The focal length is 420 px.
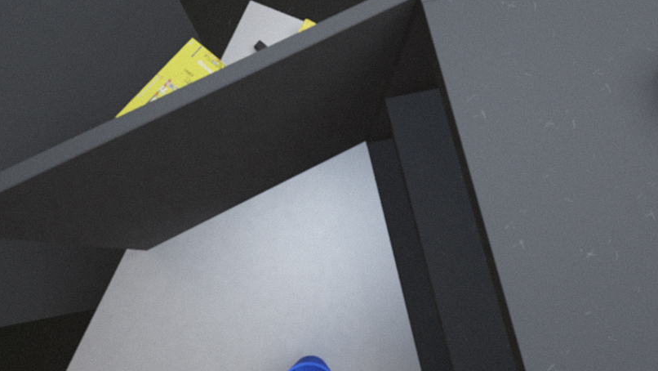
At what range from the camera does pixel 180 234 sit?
0.68m

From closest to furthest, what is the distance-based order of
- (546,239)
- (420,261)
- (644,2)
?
(546,239)
(644,2)
(420,261)

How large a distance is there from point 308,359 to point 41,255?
1.834 feet

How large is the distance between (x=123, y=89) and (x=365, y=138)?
498 mm

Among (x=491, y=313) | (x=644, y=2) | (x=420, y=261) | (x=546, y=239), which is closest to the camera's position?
(x=546, y=239)

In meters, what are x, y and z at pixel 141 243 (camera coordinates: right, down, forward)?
(-0.273, 0.084, 0.615)

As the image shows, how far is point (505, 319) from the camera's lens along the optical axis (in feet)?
0.97

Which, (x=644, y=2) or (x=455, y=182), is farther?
(x=455, y=182)

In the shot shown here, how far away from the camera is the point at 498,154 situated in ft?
1.00

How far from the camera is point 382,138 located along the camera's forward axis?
692 millimetres

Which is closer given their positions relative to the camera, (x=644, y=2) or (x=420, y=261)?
(x=644, y=2)

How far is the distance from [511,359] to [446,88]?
32.1 cm

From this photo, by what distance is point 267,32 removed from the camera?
754 millimetres

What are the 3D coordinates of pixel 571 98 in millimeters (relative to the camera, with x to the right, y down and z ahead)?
(179, -64, 315)

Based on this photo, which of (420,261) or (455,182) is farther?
(420,261)

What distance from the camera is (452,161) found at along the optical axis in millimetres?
503

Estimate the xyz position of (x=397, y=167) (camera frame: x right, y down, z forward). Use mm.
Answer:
(112, -30, 697)

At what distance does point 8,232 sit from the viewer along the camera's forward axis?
0.36 metres

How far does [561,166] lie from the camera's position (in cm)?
30.6

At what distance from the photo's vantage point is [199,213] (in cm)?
62.1

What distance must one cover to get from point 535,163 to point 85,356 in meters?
0.69

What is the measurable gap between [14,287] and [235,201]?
45.7 cm

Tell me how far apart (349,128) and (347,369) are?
36.8cm
